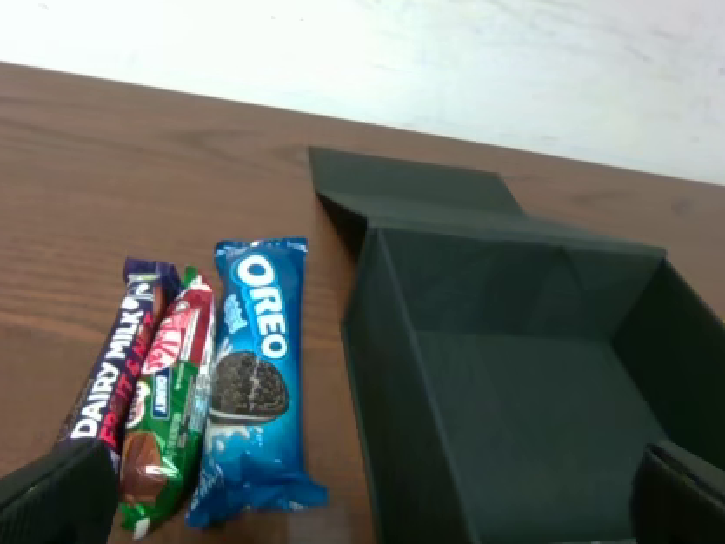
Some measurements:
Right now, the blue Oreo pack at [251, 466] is 15 cm from the gripper tips.
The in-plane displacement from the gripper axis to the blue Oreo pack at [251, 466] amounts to 5 cm to the left and 10 cm down.
